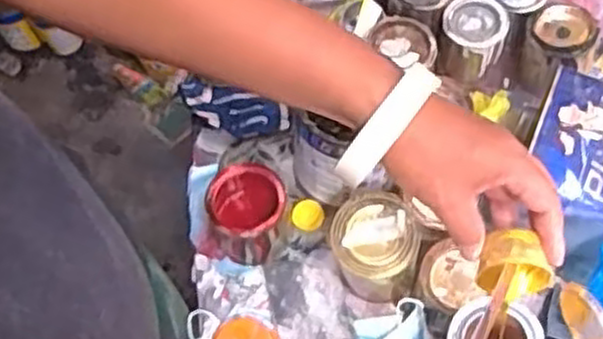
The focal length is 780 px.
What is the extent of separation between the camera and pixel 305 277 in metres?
0.738

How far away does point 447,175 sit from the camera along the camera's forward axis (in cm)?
46.1

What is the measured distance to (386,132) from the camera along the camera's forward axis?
18.00 inches

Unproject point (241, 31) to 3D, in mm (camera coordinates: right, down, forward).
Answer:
(-33, -77, 439)

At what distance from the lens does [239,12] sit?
43.5cm

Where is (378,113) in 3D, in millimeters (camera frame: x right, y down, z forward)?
(45, -33, 454)

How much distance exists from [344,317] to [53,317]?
41.1cm

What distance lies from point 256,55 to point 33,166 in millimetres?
143

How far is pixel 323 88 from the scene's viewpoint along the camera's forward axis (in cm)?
45.5

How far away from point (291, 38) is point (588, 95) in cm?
36.1

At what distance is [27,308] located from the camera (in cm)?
33.0

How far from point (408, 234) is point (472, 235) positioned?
14.7 cm

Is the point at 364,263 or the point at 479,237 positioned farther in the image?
the point at 364,263

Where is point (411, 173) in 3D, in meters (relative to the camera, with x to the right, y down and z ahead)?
(0.066, 0.002, 0.462)

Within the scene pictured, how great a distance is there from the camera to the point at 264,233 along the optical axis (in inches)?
27.36

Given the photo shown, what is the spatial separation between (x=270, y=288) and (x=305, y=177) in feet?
0.362

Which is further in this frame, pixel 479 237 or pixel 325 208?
pixel 325 208

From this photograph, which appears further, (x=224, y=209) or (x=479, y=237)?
(x=224, y=209)

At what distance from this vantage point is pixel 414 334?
0.696 metres

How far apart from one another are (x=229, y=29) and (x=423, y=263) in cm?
33.5

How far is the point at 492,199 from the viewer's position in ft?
1.713

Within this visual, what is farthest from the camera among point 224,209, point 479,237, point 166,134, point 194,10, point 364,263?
point 166,134

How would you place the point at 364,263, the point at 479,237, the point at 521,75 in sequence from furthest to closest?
the point at 521,75, the point at 364,263, the point at 479,237
